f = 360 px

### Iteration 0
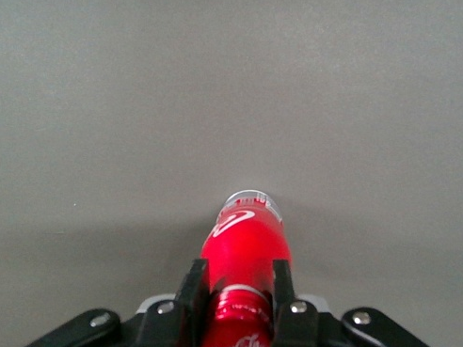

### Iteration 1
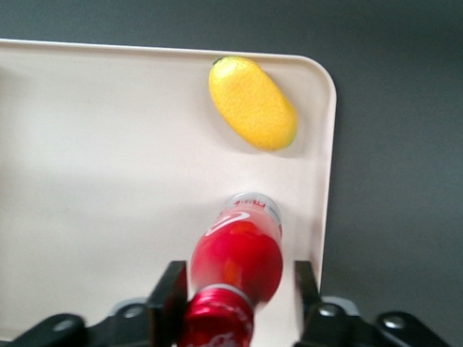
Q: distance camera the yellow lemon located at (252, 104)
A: 261 mm.
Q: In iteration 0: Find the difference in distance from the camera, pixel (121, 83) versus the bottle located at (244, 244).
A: 129 mm.
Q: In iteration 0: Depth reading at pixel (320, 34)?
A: 291 mm.
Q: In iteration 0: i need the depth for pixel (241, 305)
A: 130 mm.
